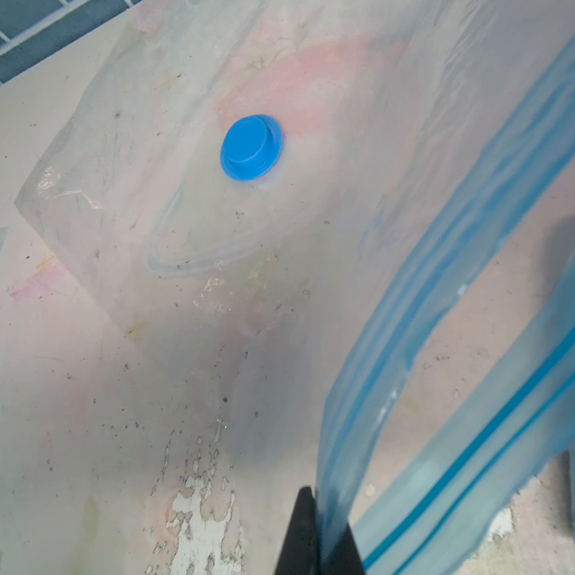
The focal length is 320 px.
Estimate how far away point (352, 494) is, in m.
0.184
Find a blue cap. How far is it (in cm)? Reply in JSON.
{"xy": [252, 144], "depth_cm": 22.9}
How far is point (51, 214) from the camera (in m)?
0.309
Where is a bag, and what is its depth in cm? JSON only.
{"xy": [434, 106], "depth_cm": 21.3}
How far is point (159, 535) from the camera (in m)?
0.215
